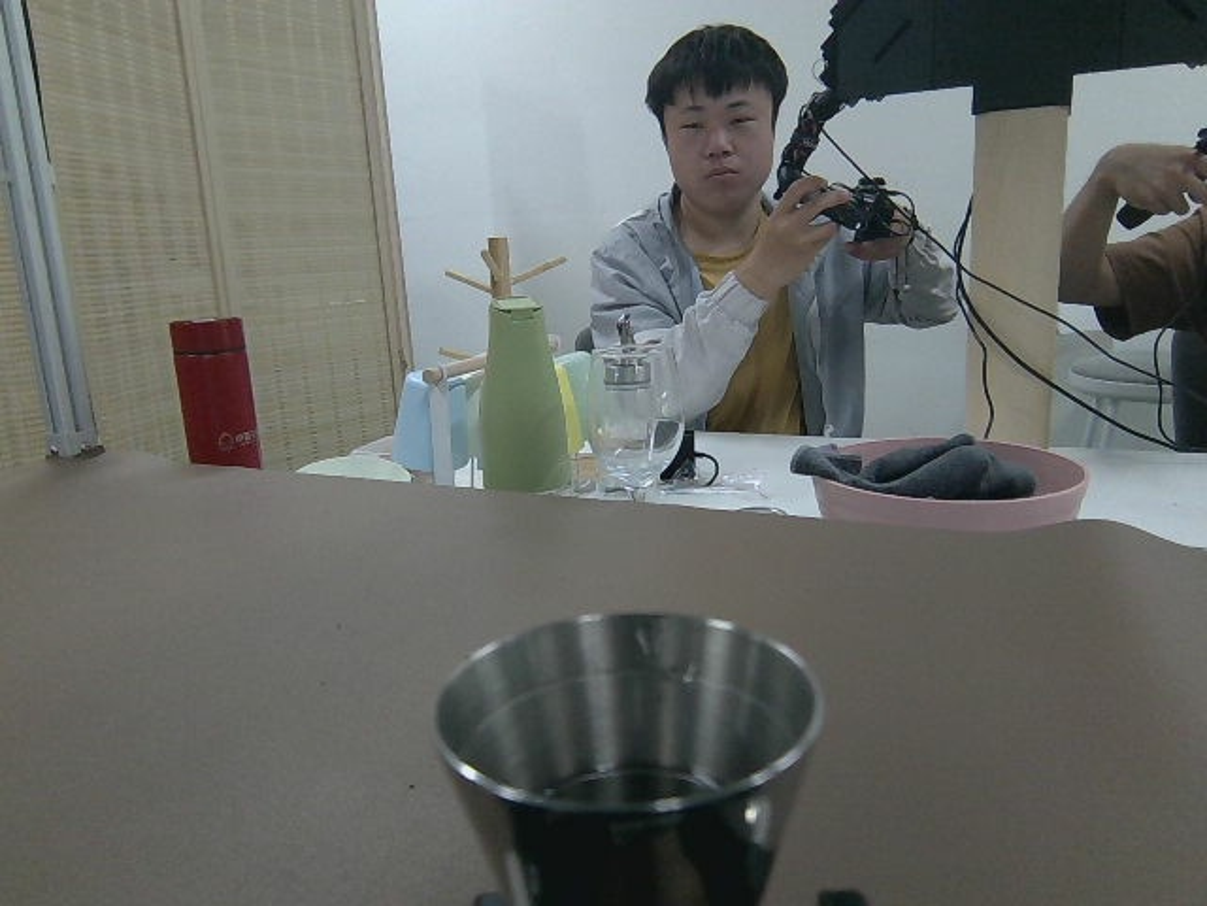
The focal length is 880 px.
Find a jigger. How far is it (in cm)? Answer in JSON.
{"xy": [627, 750], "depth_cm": 12.9}
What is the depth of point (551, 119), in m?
2.558
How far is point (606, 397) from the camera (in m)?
0.709
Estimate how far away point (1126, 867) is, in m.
0.233
